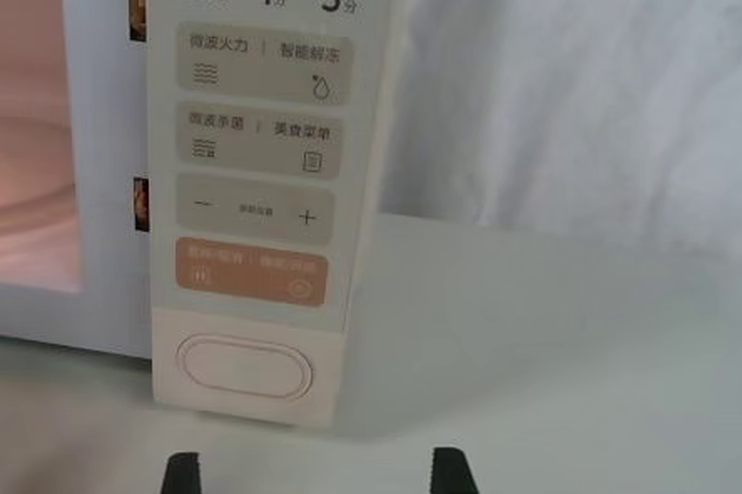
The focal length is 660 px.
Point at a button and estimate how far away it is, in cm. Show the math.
Location: (239, 366)
Endpoints: (177, 356), (310, 377)
Span in pixels = sqrt((310 - 177)**2 + (377 - 356)**2) = 135 px
Real span ~ 5.7 cm
Distance = focal length * real span / span in pixels = 660 * 5.7 / 135 = 27.9 cm
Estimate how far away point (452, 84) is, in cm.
56.2
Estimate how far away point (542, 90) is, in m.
0.550
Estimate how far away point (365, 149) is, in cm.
22.6
